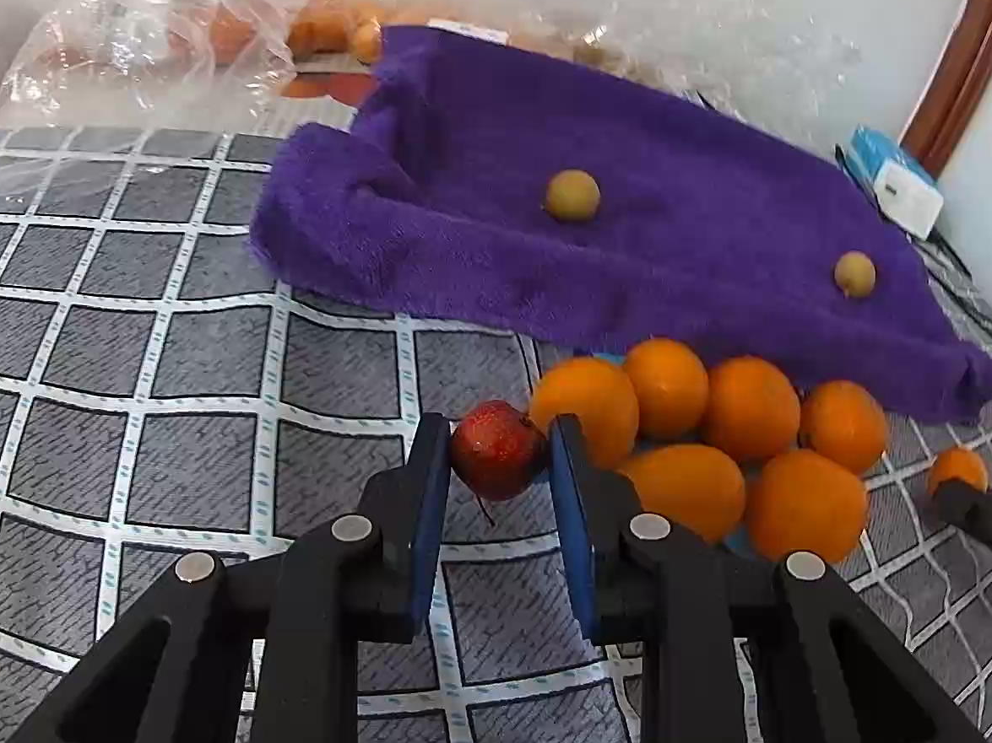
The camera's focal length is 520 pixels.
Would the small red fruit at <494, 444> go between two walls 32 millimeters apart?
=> yep
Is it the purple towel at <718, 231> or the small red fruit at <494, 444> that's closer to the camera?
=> the small red fruit
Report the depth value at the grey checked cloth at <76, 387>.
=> approx. 11.7 centimeters
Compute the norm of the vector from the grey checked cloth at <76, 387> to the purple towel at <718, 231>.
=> approx. 29.6 centimeters
